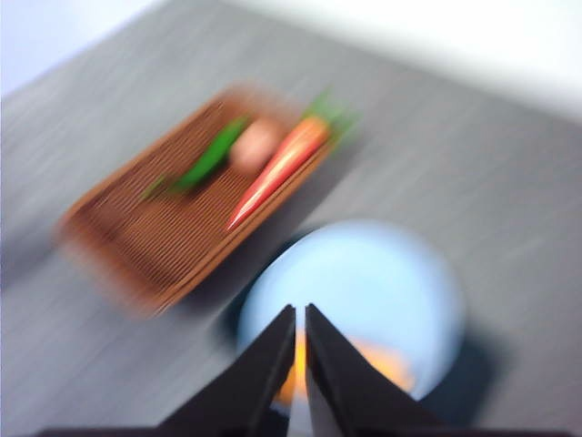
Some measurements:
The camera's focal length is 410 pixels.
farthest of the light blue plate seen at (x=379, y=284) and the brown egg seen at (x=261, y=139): the brown egg
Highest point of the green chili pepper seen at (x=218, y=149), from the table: 4.0cm
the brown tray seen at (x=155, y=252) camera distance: 49.4cm
